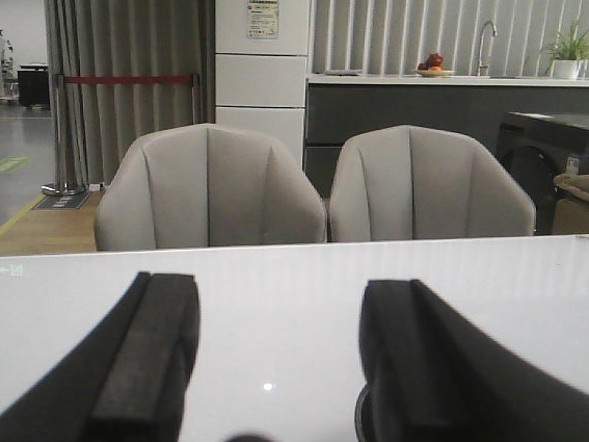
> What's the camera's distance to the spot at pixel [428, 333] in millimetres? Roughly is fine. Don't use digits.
ninety-seven millimetres
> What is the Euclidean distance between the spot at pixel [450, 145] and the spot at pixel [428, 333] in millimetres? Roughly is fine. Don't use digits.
one thousand two hundred forty-two millimetres
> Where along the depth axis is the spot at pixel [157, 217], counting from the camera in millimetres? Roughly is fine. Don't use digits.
one thousand one hundred eight millimetres
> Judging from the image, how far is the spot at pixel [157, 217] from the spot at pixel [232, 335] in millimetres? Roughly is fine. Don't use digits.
five hundred forty-seven millimetres
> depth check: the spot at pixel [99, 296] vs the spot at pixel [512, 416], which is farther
the spot at pixel [99, 296]
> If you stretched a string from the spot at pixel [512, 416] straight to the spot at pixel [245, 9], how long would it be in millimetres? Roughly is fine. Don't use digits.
three thousand two hundred eighty-eight millimetres
